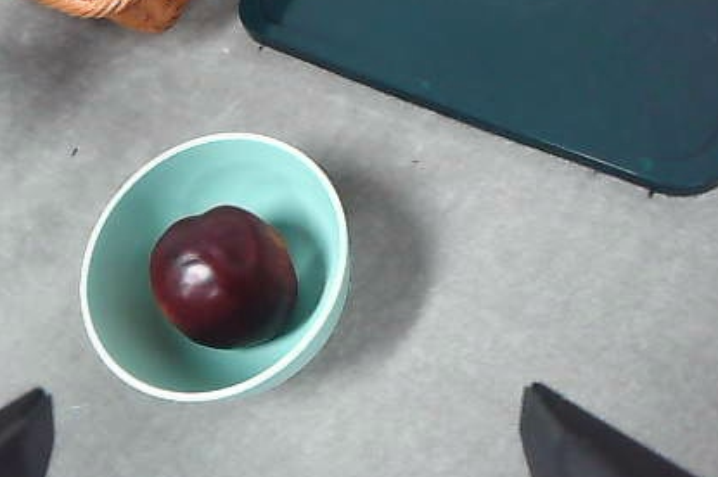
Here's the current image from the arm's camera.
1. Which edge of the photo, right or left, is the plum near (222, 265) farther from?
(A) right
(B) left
(A)
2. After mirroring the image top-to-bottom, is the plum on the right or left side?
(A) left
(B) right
(A)
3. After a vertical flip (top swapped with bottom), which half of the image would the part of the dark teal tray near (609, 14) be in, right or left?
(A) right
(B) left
(A)
